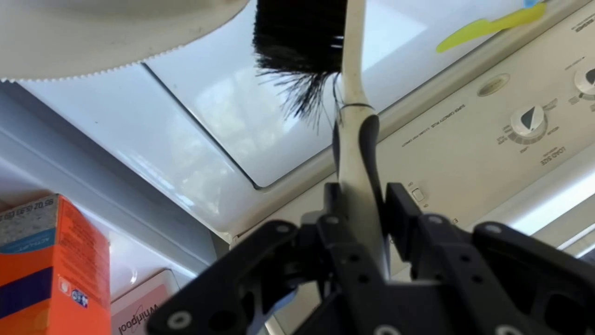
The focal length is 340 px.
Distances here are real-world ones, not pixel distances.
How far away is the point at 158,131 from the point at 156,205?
204mm

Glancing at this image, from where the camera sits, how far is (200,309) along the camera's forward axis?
83mm

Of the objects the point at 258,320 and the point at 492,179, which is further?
the point at 492,179

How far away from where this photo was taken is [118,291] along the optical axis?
0.47 metres

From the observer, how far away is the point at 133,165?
358 mm

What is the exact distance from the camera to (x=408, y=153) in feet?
1.48

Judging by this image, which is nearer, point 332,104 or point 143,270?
point 332,104

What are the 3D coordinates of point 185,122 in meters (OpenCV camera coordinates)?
(-0.118, -0.048, 0.354)

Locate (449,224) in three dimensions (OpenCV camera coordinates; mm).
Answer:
(55, 20, 126)

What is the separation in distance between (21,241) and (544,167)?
0.56 m

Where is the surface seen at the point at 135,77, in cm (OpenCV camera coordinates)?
(-14.8, -8.2, 30.7)

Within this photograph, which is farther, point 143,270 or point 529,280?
point 143,270

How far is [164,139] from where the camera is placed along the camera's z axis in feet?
1.16

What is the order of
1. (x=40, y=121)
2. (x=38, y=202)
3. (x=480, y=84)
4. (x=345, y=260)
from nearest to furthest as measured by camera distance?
(x=345, y=260), (x=38, y=202), (x=40, y=121), (x=480, y=84)

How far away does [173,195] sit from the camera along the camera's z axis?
40.3 cm

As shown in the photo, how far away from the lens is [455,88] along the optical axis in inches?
18.23

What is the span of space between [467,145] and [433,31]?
14.9 centimetres

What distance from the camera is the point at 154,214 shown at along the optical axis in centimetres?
49.5

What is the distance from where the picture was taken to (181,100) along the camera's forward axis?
336 millimetres

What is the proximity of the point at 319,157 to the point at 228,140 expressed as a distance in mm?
133

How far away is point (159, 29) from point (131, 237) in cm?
27.1

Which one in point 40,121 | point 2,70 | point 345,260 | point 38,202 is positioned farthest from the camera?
point 40,121

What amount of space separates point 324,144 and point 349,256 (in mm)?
359
